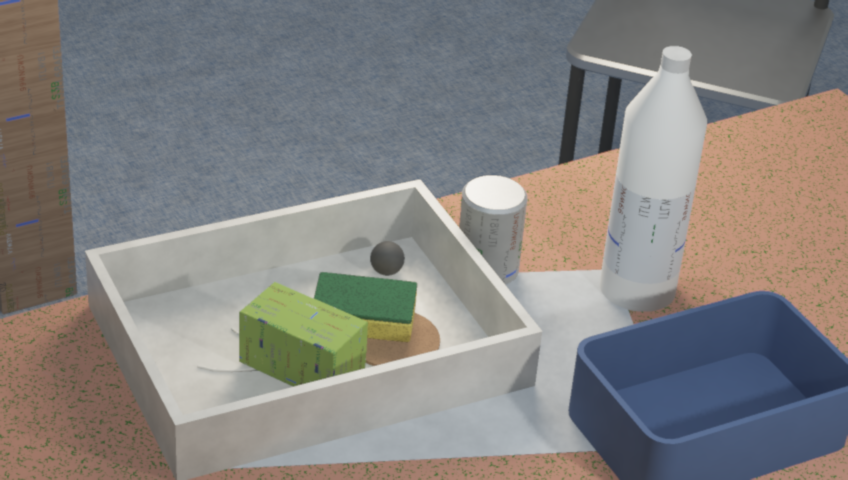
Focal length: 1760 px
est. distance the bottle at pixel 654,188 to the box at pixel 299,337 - 1.4 ft
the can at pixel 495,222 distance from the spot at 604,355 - 0.7 ft
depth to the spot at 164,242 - 6.3 ft
